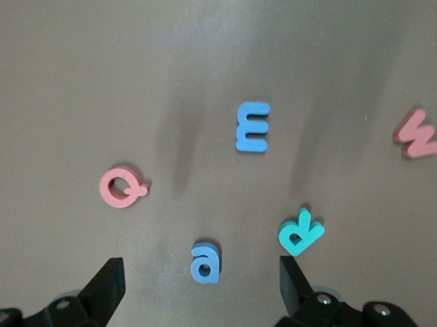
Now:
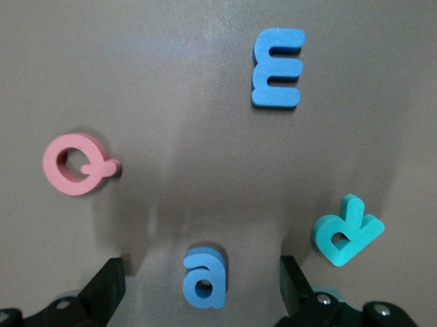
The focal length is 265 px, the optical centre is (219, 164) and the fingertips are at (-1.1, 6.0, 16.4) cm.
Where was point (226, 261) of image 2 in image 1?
[220, 252]
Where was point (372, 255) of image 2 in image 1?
[317, 248]
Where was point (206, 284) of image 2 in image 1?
[206, 267]
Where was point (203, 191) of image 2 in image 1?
[204, 205]
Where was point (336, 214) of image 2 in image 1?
[292, 221]
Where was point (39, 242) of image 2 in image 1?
[94, 239]
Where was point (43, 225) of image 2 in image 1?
[97, 227]
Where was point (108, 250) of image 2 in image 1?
[140, 244]
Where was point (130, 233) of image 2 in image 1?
[156, 232]
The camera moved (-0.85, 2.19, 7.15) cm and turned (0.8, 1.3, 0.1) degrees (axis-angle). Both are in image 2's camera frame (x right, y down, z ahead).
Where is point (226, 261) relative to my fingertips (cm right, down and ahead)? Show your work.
In image 1: (220, 252)
Lens distortion: small
Without the rotation = (220, 252) rotated by (-0.8, -1.3, -0.1) degrees = (214, 256)
Parallax in x = 214 - 226 = -12 px
Pixels from centre = 214 - 219 = -5 px
Depth = (focal length * move right - pixels from centre * move ahead) / parallax = (265 * (-0.85) - (-5) * 7.15) / (-12) = (-225.25 - (-35.75)) / (-12) = -189.5 / (-12) = 15.8 cm
Right of the camera = (x - centre x) * depth / focal length = (226 - 219) * 15.8 / 265 = 0.4 cm
Down from the camera = (y - centre y) * depth / focal length = (261 - 164) * 15.8 / 265 = 5.8 cm
Offset = (right, down, depth) - fingertips = (0.4, 5.8, 15.8) - (-1.1, 6.0, 16.4) = (1.5, -0.2, -0.6) cm
If I closed now, would that point be between the fingertips? yes
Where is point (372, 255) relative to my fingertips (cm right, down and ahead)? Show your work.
In image 1: (317, 248)
Lens distortion: small
Without the rotation = (317, 248) rotated by (-0.8, -1.3, -0.1) degrees = (311, 251)
Parallax in x = 311 - 372 = -61 px
Pixels from centre = 311 - 219 = 92 px
Depth = (focal length * move right - pixels from centre * move ahead) / parallax = (265 * (-0.85) - 92 * 7.15) / (-61) = (-225.25 - 657.8) / (-61) = -883.05 / (-61) = 14.5 cm
Right of the camera = (x - centre x) * depth / focal length = (372 - 219) * 14.5 / 265 = 8.4 cm
Down from the camera = (y - centre y) * depth / focal length = (255 - 164) * 14.5 / 265 = 5.0 cm
Offset = (right, down, depth) - fingertips = (8.4, 5.0, 14.5) - (-1.1, 6.0, 16.4) = (9.5, -1.0, -1.9) cm
If I closed now, would that point be between the fingertips? no
